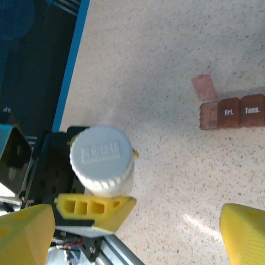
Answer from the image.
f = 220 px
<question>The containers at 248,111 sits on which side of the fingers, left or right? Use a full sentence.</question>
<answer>To bring the tool in line with the containers at 248,111, nudge it right.</answer>
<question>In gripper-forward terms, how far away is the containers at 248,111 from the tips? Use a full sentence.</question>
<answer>Only counting the approach direction, the containers at 248,111 is forward of the fingertip plane by 182 millimetres.</answer>
